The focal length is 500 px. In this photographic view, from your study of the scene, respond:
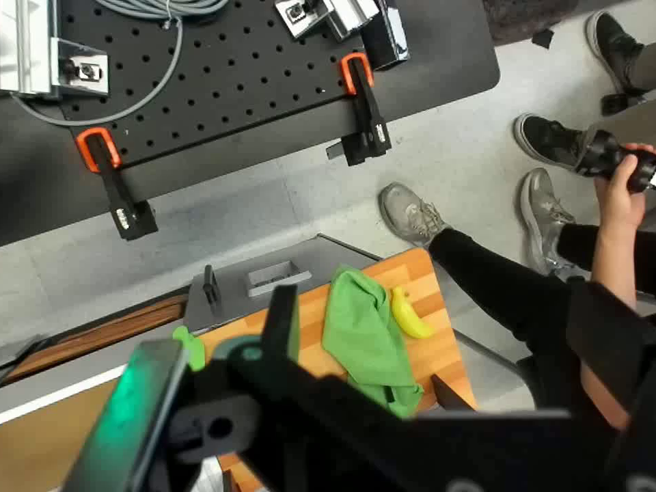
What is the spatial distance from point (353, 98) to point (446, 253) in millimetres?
620

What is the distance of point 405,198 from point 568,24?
708 mm

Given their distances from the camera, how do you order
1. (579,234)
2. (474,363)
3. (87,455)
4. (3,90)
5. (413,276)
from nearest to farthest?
(87,455), (3,90), (413,276), (474,363), (579,234)

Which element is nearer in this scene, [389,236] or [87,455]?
[87,455]

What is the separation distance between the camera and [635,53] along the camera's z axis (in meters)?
1.30

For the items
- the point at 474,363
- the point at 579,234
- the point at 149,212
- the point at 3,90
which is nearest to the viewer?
the point at 3,90

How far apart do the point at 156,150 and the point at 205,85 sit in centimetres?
8.5

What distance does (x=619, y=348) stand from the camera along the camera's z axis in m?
0.13

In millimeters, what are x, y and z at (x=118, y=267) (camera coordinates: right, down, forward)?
(-509, 53, 1253)

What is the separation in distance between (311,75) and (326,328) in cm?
35.5

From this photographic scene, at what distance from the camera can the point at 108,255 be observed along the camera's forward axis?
48.97 inches

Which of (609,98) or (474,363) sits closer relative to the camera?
(474,363)

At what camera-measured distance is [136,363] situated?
110mm

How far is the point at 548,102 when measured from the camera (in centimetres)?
139.1

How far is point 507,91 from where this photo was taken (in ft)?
4.50

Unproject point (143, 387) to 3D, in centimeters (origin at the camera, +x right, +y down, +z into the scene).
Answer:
(-3.7, 2.8, 10.2)

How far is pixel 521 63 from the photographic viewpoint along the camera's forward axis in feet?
4.50

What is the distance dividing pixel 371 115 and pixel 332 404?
0.49 metres

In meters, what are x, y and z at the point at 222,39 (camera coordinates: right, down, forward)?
(-0.110, -0.217, 0.535)

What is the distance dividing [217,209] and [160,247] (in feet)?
0.54

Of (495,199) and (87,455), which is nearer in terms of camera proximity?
(87,455)

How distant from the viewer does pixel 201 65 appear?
0.53 metres

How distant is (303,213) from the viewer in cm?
132.0
